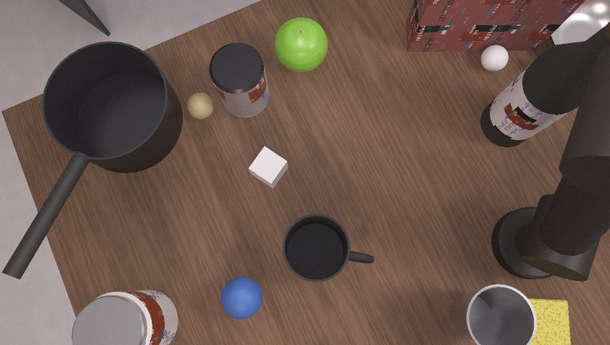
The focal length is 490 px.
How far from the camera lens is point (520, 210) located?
2.270ft

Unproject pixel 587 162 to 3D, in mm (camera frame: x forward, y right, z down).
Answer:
(301, 173, -6)

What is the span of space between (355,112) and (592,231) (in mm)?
385

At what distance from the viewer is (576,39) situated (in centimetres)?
78.0

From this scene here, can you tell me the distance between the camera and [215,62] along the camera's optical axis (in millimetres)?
659

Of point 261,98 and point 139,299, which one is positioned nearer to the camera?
point 139,299

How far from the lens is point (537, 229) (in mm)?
600

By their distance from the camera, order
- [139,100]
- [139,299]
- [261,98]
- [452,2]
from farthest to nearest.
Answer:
[139,100], [261,98], [452,2], [139,299]

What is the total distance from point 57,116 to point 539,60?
63.8 cm

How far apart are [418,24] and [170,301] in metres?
0.53

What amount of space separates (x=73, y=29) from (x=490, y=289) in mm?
1708

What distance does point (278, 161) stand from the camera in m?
0.70

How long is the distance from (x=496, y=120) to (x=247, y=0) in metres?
1.32

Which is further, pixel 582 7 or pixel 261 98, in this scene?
pixel 582 7

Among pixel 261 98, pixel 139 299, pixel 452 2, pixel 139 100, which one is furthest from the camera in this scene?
pixel 139 100

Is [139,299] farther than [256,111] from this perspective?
No

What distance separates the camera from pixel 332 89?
0.77 m

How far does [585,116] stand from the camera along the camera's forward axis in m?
0.31

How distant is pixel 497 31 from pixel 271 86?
1.132 ft

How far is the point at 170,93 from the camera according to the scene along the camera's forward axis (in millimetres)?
688

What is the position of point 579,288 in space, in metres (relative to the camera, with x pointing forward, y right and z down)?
(0.701, 0.392, 0.166)

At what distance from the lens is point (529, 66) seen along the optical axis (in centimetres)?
60.1

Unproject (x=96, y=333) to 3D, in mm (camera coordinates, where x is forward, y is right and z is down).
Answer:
(553, -235, 182)
